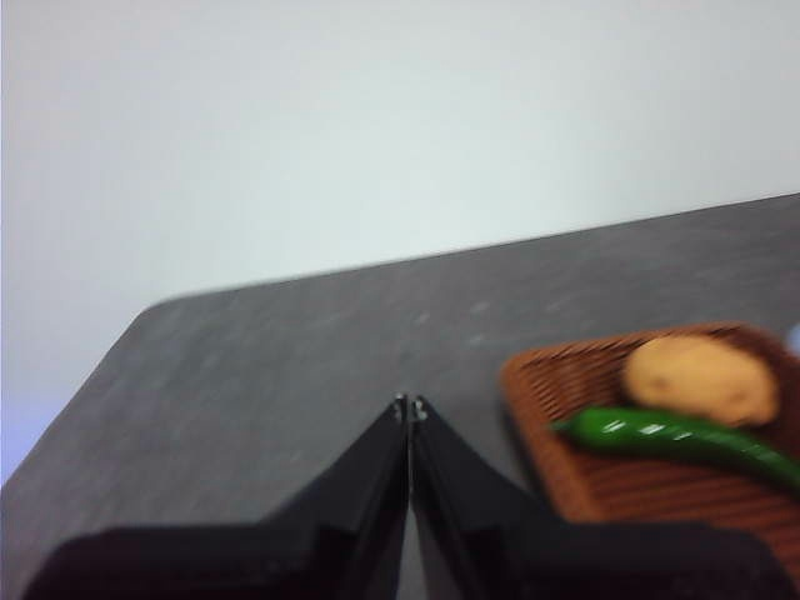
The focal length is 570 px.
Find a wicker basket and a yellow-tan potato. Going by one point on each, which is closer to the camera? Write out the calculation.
Wicker basket: at (551, 381), depth ≈ 41.9 cm
Yellow-tan potato: at (695, 375), depth ≈ 36.3 cm
Depths: 36.3 < 41.9
Closer to the camera: yellow-tan potato
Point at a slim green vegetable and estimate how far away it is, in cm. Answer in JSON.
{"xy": [631, 431], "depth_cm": 36.6}
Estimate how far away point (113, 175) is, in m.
0.707
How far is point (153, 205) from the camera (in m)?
0.727
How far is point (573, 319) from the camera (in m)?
0.580
